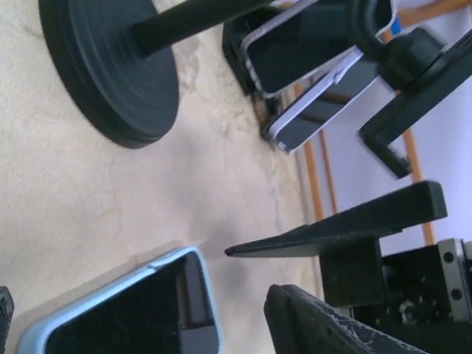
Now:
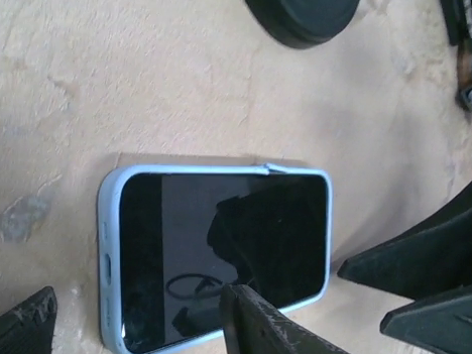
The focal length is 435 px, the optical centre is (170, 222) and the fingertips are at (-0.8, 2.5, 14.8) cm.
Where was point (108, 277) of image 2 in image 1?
out of view
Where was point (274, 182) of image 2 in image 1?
[161, 273]
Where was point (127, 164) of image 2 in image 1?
[33, 321]
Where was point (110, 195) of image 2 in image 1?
out of view
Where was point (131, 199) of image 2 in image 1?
out of view
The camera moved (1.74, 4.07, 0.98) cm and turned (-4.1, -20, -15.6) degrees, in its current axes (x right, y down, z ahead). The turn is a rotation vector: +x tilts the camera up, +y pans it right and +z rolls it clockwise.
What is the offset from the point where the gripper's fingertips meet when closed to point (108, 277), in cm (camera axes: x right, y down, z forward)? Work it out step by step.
Same point in image 1: out of view, so can't triangulate
Depth ≈ 15.9 cm
Right of the camera = (x - centre x) * depth / focal length = (108 - 170) * 15.9 / 435 = -2.3 cm
Down from the camera = (y - centre y) * depth / focal length = (277 - 222) * 15.9 / 435 = 2.0 cm
From the fingertips = (right, down, depth) - fingertips = (-2.3, 2.0, 15.9) - (-0.8, 2.5, 14.8) = (-1.5, -0.5, 1.1) cm
Between the fingers? maybe
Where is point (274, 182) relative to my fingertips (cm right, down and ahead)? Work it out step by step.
Same point in image 1: (161, 273)
Lens distortion: small
Without the rotation = (161, 273) rotated by (4.1, 20, 15.6) degrees = (306, 260)
Disparity in y = 260 - 182 = 78 px
Pixels from centre = 260 - 222 = 38 px
Depth = (focal length * move down - pixels from centre * move ahead) / disparity = (435 * 4.07 - 38 * 0.98) / 78 = (1770.45 - 37.24) / 78 = 1733.21 / 78 = 22.2 cm
Right of the camera = (x - centre x) * depth / focal length = (274 - 170) * 22.2 / 435 = 5.3 cm
Down from the camera = (y - centre y) * depth / focal length = (182 - 222) * 22.2 / 435 = -2.0 cm
From the fingertips = (right, down, depth) - fingertips = (5.3, -2.0, 22.2) - (-0.8, 2.5, 14.8) = (6.1, -4.5, 7.4) cm
Between the fingers? no
